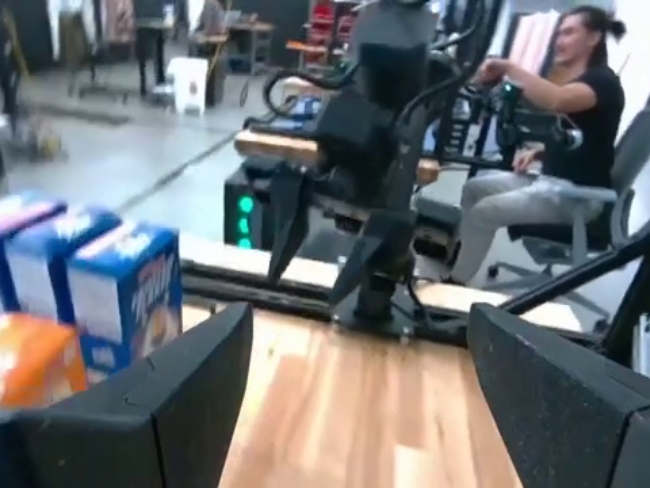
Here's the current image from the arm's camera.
<question>What depth would a depth sensor at the camera report for the point at column 534, row 119? Reply in plain English.</question>
<answer>1.5 meters or so.</answer>
<question>Let me know the depth of the point at column 493, row 148. Reply in plain English.</question>
<answer>Somewhere near 1.8 meters.</answer>
<question>Camera-to-point at column 75, row 365 range? Reply in plain English.</question>
<answer>Close to 0.2 meters.</answer>
<question>What distance is the point at column 207, row 171 from the camera at? Reply in plain English.</question>
<answer>I'd say 3.9 meters.</answer>
<question>How far apart, point to point, are the point at column 75, row 365 and the point at column 534, row 119? Reply in plain English.</question>
<answer>It's about 1.7 meters.</answer>
<question>If I'm looking through this camera, how far away is the point at column 49, row 144? Reply in plain English.</question>
<answer>Looks like 3.9 meters.</answer>
<question>Could you estimate how far the point at column 259, row 57 is from the camera? Reply in plain English.</question>
<answer>The camera is 5.8 meters from the point at column 259, row 57.</answer>
<question>What's the distance from my viewpoint to the point at column 100, row 193? Reply in plain English.</question>
<answer>Somewhere near 3.2 meters.</answer>
